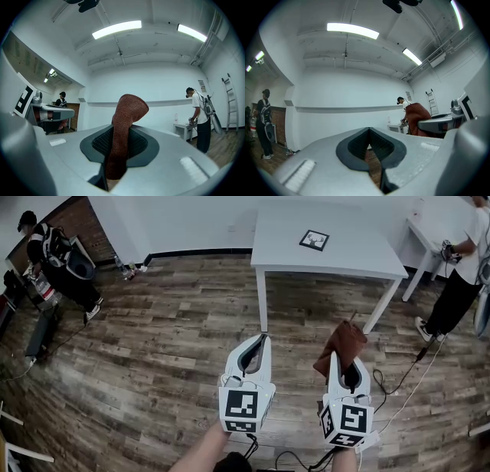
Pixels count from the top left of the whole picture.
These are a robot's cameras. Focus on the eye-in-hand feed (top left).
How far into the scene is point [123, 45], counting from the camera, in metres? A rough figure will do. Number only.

1.59

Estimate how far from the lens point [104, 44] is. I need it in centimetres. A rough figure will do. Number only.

154

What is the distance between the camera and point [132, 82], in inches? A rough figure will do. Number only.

73

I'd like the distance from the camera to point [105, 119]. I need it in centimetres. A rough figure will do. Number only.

182

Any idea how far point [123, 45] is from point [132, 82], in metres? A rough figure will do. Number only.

1.35

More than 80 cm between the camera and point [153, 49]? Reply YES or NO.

YES

